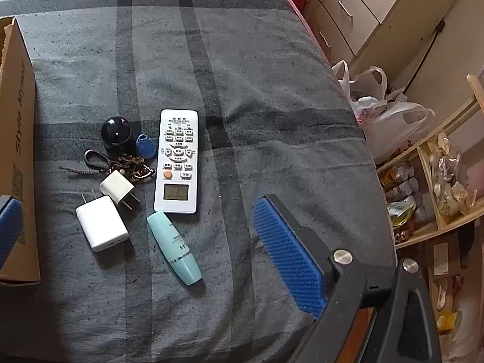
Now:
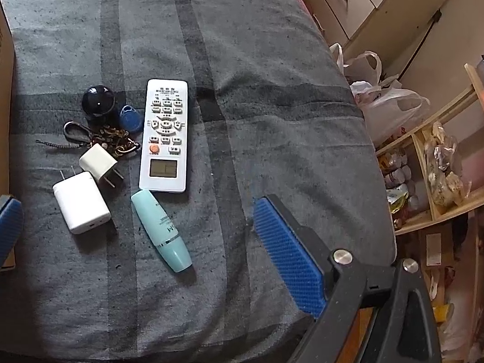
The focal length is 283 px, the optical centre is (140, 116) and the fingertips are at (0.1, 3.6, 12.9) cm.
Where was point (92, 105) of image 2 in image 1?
[111, 135]
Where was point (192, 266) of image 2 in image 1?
[202, 280]
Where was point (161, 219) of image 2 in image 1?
[174, 237]
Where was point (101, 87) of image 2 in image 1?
[118, 118]
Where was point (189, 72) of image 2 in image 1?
[199, 102]
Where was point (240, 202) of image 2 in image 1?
[245, 221]
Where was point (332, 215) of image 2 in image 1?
[332, 231]
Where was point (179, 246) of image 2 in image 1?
[190, 262]
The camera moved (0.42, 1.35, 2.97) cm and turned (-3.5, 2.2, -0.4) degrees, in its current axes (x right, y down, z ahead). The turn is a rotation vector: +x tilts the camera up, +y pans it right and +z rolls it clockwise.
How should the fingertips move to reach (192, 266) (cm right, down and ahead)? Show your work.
In image 1: (202, 280)
Lens distortion: too large to triangulate
Depth by eye ~ 24.5 cm
Right of the camera ~ 5.1 cm
Down from the camera ~ 14.7 cm
Offset = (right, down, depth) - fingertips = (5.1, 14.7, 24.5) - (0.1, 3.6, 12.9) = (5.0, 11.1, 11.6) cm
Between the fingers? no
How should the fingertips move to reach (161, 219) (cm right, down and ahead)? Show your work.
In image 1: (174, 237)
Lens distortion: small
Corrected for the turn = (174, 237) rotated by (3.5, -2.2, 0.4) degrees = (162, 217)
Shift in y = 217 - 219 = -2 px, too small to triangulate
Depth by eye ~ 25.0 cm
Right of the camera ~ 1.9 cm
Down from the camera ~ 9.6 cm
Offset = (right, down, depth) - fingertips = (1.9, 9.6, 25.0) - (0.1, 3.6, 12.9) = (1.8, 6.0, 12.1) cm
Between the fingers? no
